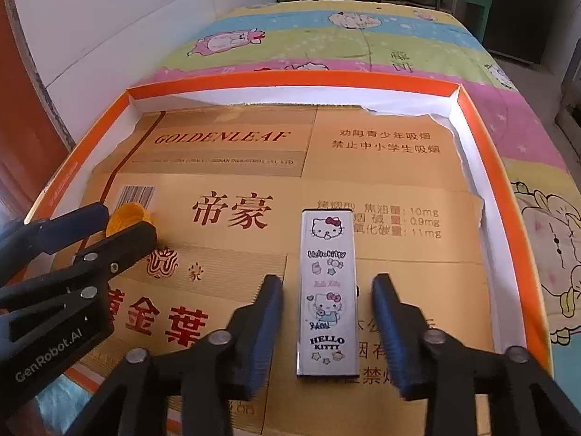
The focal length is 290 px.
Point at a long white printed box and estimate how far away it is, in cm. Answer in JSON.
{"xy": [328, 323], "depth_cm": 11.1}
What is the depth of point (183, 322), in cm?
12.0
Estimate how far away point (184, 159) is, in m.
0.185
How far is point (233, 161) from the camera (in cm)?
18.1
